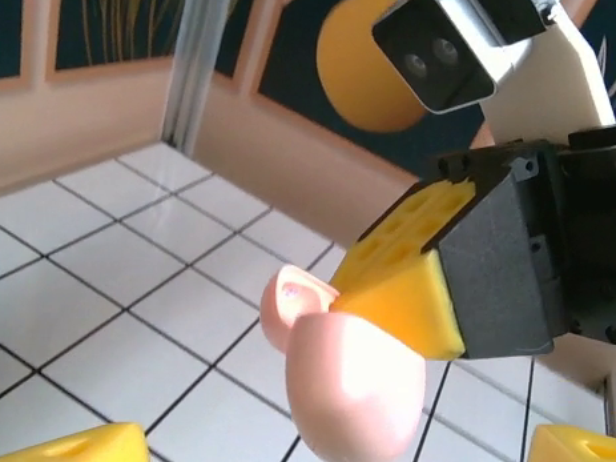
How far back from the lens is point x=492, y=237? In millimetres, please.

About 152 millimetres from the camera.

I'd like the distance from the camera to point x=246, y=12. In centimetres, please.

Around 74.2 centimetres.

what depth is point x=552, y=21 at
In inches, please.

Maybe 6.2 inches.

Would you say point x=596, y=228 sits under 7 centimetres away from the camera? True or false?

false

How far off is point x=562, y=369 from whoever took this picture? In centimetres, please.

Approximately 72.0 centimetres.

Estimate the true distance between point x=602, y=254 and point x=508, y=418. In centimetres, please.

Estimated: 45.5 centimetres.

